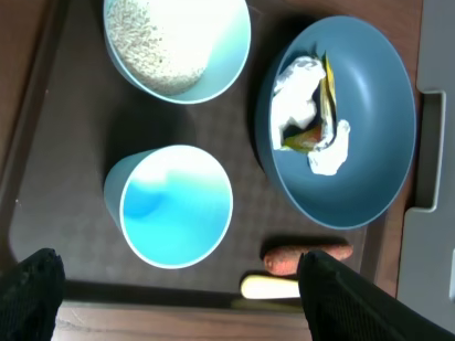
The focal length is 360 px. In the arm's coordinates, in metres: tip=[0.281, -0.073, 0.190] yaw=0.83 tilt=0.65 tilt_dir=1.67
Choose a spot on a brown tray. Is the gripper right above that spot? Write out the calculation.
Brown tray: pixel (92, 121)
Going straight down, the gripper lands at: (59, 190)
Gap right in the picture ≈ 0.024 m
Gap up in the picture ≈ 0.053 m
Picture right, in the arm's axes = (cos(yaw), sin(yaw)) = (cos(0.83), sin(0.83)) = (0.675, 0.738)
Picture up, in the arm's axes = (-sin(yaw), cos(yaw)) = (-0.738, 0.675)
Move = gap right × picture right + gap up × picture up = 0.024 × (0.675, 0.738) + 0.053 × (-0.738, 0.675) = (-0.023, 0.053) m
Goal = tip + move = (0.281, -0.073) + (-0.023, 0.053) = (0.258, -0.020) m
Distance to move = √((-0.023)² + 0.053²) = 0.058 m
Lined up (within 0.02 m)? 0.058 ≥ 0.02, so no
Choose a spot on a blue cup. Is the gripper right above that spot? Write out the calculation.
Blue cup: pixel (168, 193)
Going straight down, the gripper lands at: (59, 190)
Gap right in the picture ≈ 0.085 m
Gap up in the picture ≈ -0.006 m
Picture right, in the arm's axes = (cos(yaw), sin(yaw)) = (cos(0.83), sin(0.83)) = (0.675, 0.738)
Picture up, in the arm's axes = (-sin(yaw), cos(yaw)) = (-0.738, 0.675)
Move = gap right × picture right + gap up × picture up = 0.085 × (0.675, 0.738) + (-0.006) × (-0.738, 0.675) = (0.062, 0.059) m
Goal = tip + move = (0.281, -0.073) + (0.062, 0.059) = (0.343, -0.014) m
Distance to move = √(0.062² + 0.059²) = 0.086 m
Lined up (within 0.02 m)? 0.086 ≥ 0.02, so no
